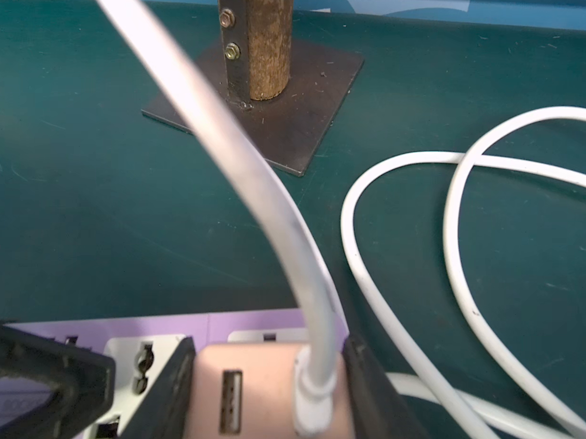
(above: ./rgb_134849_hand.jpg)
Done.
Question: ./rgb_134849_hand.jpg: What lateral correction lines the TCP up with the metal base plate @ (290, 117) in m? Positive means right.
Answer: 0.013

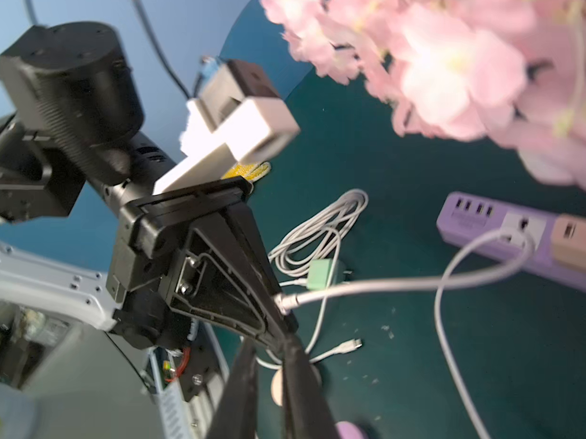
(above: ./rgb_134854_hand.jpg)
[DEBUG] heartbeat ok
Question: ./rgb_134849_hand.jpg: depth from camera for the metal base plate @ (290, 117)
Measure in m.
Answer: 0.231

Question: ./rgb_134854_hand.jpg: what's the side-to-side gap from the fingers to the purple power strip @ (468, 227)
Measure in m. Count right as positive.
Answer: 0.224

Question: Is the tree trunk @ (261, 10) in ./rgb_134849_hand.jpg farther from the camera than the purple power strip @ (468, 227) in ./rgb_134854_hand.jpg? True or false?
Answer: False

